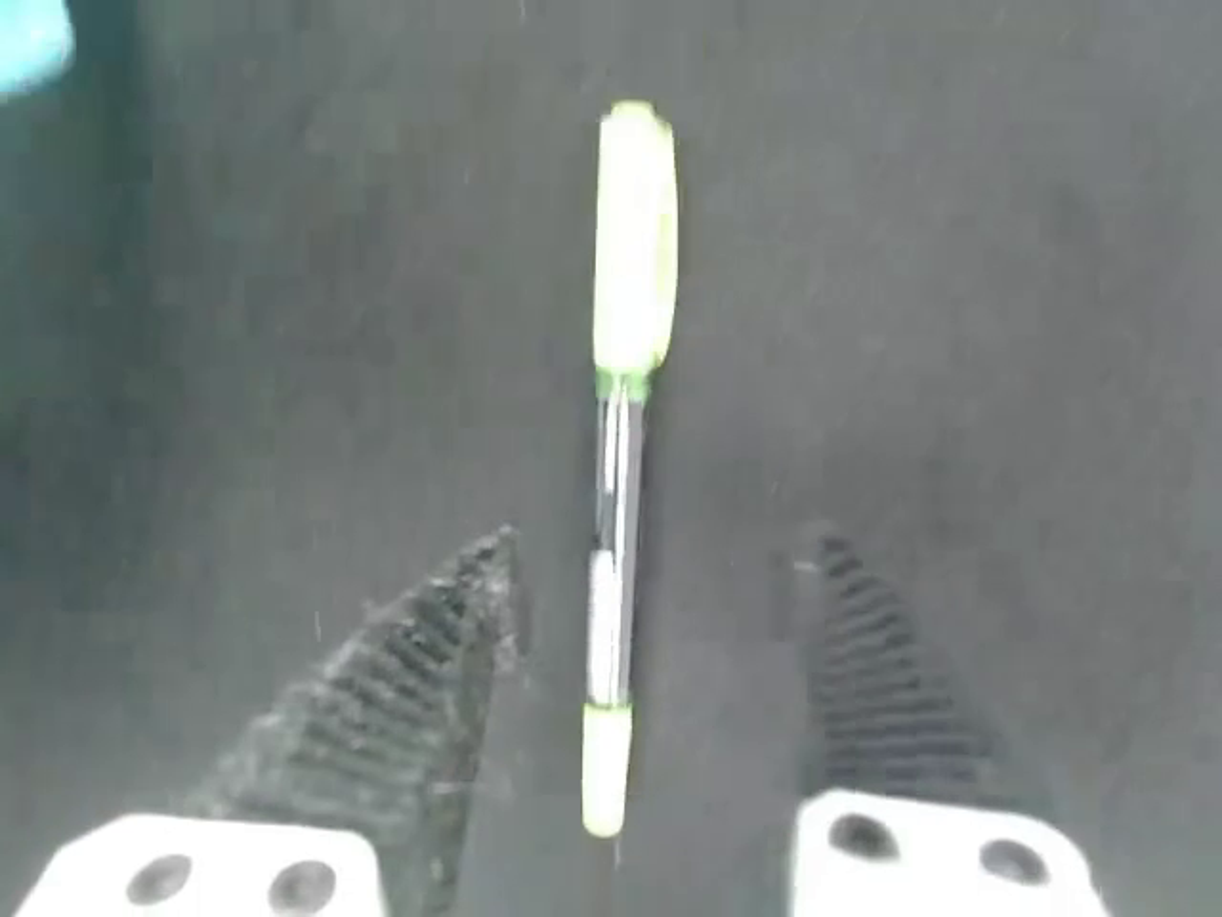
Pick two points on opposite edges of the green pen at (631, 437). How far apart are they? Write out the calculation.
Physical span ≈ 15.7 cm
Edges: (620, 834), (641, 103)
Span in the image = √((641 − 620)² + (834 − 103)²) = 731 px
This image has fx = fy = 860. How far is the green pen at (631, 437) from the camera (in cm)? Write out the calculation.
Distance = focal length × physical span / span in the image = 860 × 15.7 / 731 = 18.5 cm
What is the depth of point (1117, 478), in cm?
19.2
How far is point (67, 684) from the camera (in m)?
0.177
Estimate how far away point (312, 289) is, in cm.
16.7
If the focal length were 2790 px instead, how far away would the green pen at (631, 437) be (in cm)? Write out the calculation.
Distance = focal length × physical span / span in the image = 2790 × 15.7 / 731 = 59.9 cm
